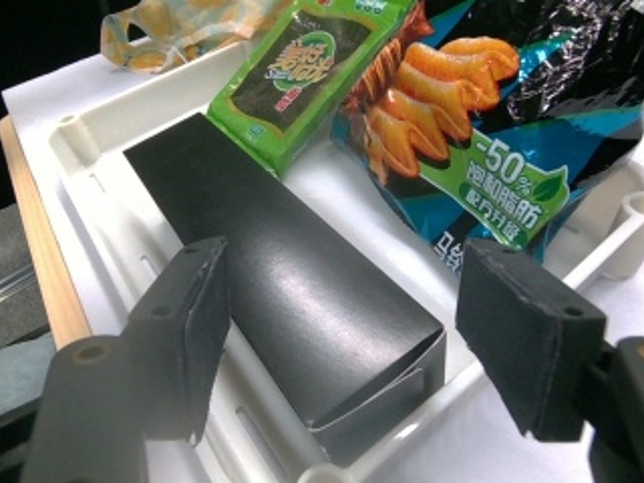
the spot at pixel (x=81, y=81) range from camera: 17.8 in
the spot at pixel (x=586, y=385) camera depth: 2.8 in
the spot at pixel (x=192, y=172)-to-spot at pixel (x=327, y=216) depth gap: 1.8 in
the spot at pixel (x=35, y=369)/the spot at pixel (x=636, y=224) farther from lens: the spot at pixel (x=35, y=369)
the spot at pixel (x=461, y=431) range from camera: 6.3 in
